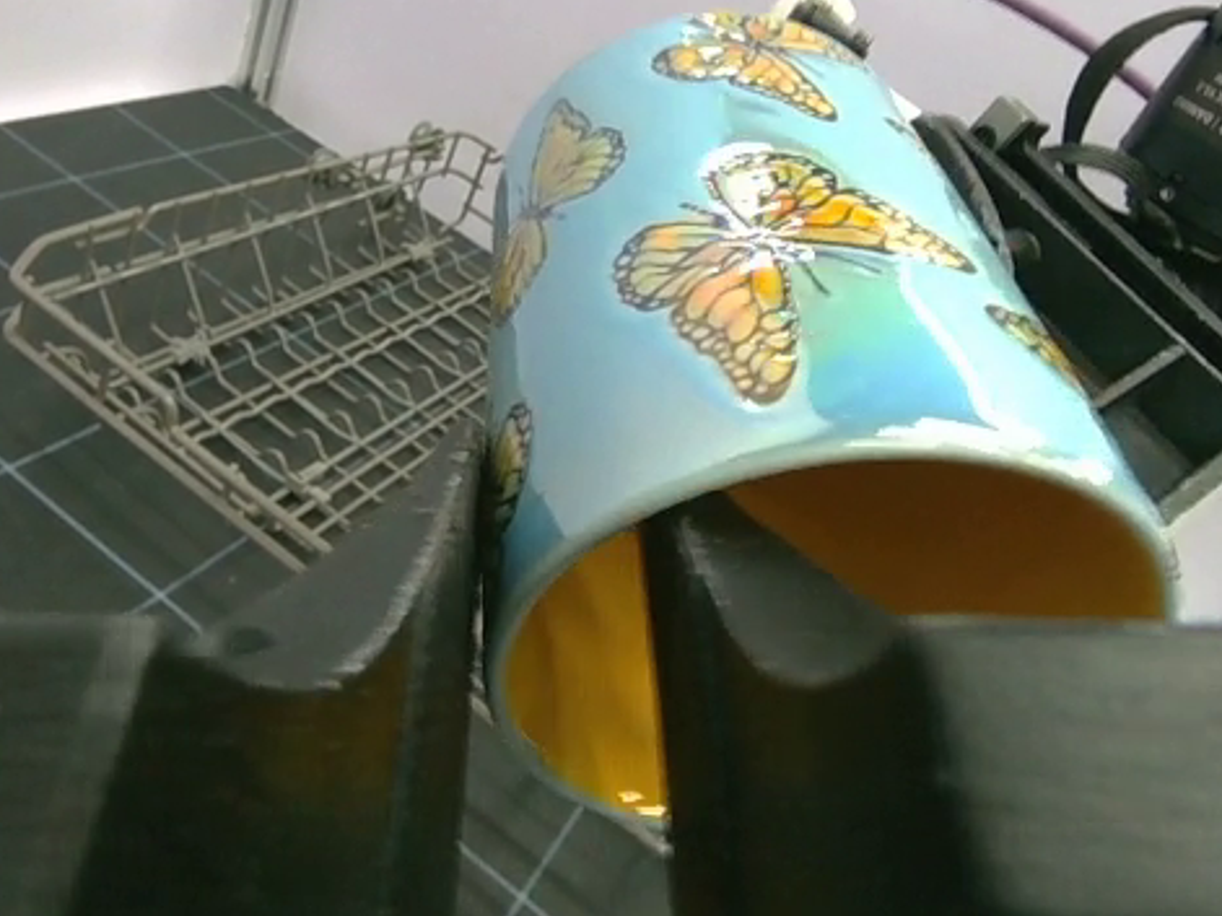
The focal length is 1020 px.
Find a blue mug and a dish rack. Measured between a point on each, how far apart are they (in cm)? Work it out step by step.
Blue mug: pixel (753, 304), depth ≈ 11.7 cm
Dish rack: pixel (276, 330), depth ≈ 66.6 cm
Offset in the image plane ≈ 22.2 cm
Depth offset = 66.6 − 11.7 = 54.9 cm
Distance = √(offset in the image plane² + depth offset²) = √(22.2² + 54.9²) = 59.2 cm
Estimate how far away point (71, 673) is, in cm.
3.4
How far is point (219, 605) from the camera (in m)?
0.487
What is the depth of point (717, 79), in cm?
15.9
